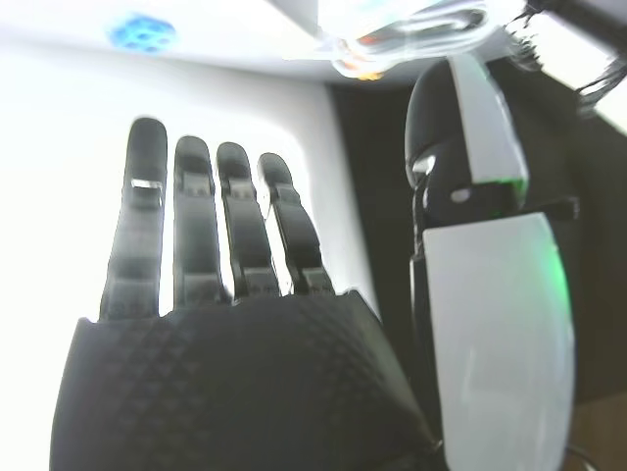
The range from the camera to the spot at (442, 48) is 36 centimetres.
